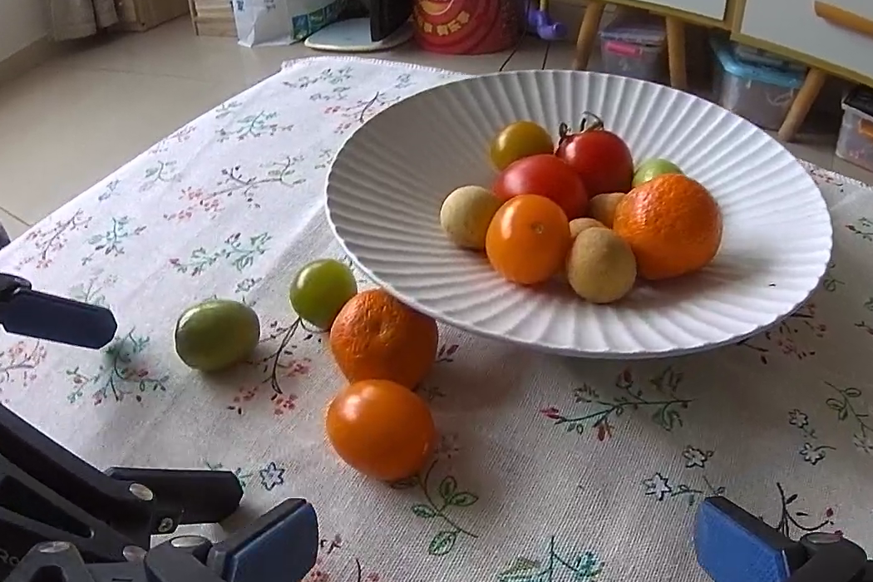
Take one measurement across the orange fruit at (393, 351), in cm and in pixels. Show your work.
True span ≈ 3.6 cm
Edge pixels: (336, 316), (426, 372)
Span in the image = √((426 - 336)² + (372 - 316)²) = 106 px
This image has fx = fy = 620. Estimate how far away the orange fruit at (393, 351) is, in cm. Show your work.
Distance = focal length · true span / span in the image = 620 · 3.6 / 106 = 21.1 cm
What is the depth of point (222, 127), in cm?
36.2
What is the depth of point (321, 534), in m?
0.177
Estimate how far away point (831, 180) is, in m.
0.319
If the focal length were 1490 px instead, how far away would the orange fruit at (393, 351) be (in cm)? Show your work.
Distance = focal length · true span / span in the image = 1490 · 3.6 / 106 = 50.6 cm
